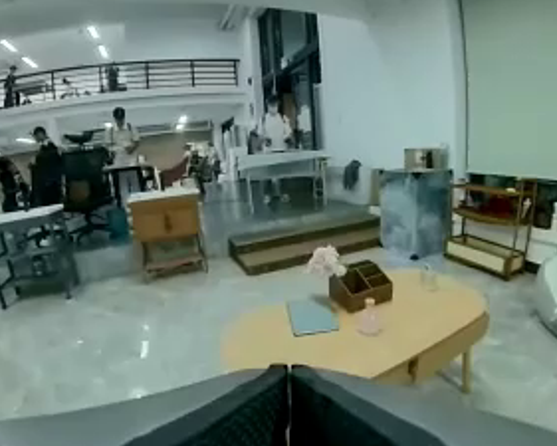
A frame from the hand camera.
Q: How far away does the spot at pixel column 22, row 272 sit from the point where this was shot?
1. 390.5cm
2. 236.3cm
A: 2
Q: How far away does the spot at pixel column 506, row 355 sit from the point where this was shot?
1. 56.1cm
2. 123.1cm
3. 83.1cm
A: 2
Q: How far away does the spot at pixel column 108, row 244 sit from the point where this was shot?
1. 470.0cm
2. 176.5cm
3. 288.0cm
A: 3
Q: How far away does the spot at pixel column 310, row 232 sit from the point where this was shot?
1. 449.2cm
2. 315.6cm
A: 2
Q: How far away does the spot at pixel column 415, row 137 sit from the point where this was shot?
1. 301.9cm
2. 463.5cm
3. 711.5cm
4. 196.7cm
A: 1
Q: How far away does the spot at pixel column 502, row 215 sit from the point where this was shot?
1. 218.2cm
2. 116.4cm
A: 1
